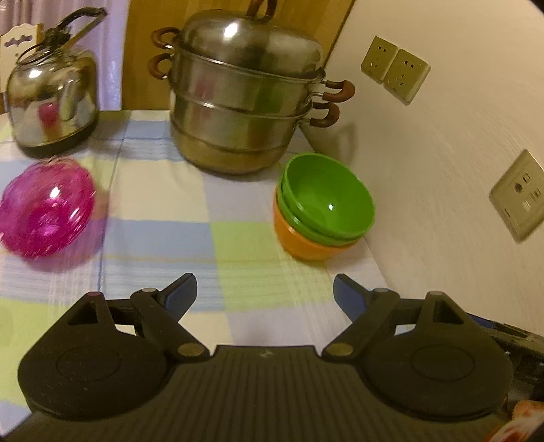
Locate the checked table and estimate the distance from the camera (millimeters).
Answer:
[170,218], 378 millimeters

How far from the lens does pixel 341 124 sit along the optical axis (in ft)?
1.798

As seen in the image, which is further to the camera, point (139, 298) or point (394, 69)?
point (394, 69)

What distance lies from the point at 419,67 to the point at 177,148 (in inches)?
18.75

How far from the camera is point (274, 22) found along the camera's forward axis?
334mm

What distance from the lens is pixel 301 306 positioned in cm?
34.3

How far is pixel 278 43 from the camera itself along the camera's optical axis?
1.018 ft

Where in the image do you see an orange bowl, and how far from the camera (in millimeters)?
(299, 241), 333 millimeters

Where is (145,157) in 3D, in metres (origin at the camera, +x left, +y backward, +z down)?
(0.234, -0.447, -0.113)

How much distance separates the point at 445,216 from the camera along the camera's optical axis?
317 millimetres

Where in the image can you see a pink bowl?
(46, 207)

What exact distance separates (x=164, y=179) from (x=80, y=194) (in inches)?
6.33

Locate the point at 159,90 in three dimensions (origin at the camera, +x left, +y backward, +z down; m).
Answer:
(0.257, -0.529, -0.306)

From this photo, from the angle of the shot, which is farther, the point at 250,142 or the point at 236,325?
the point at 250,142

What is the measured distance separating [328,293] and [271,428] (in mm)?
358

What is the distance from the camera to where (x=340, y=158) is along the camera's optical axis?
558 mm

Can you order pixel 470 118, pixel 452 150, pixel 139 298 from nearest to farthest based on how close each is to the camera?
pixel 139 298, pixel 470 118, pixel 452 150

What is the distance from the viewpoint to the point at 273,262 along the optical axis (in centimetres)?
38.0

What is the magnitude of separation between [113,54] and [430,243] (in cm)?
74.0

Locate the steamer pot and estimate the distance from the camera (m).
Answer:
(245,99), 0.349 m

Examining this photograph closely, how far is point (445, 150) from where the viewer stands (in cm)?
31.1
